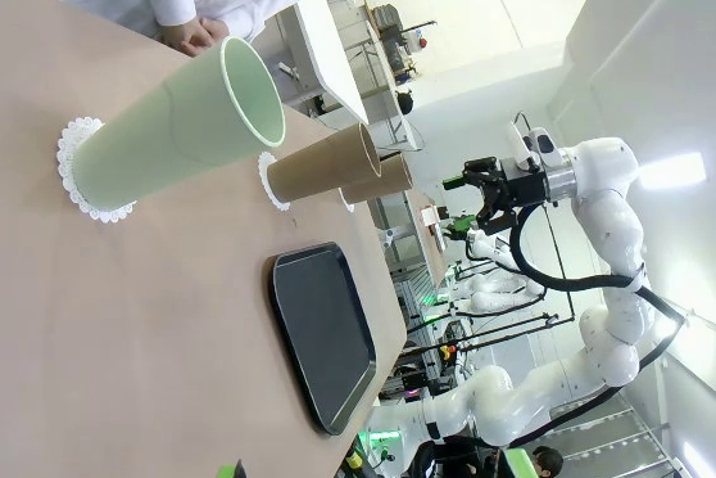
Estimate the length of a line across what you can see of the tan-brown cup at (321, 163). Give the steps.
Physical span ≈ 7.7 cm
Endpoints: (314, 143), (330, 189)
Span in the image = √((330 − 314)² + (189 − 143)²) = 49 px
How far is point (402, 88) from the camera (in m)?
4.502
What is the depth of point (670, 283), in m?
3.287
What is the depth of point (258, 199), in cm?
64.8
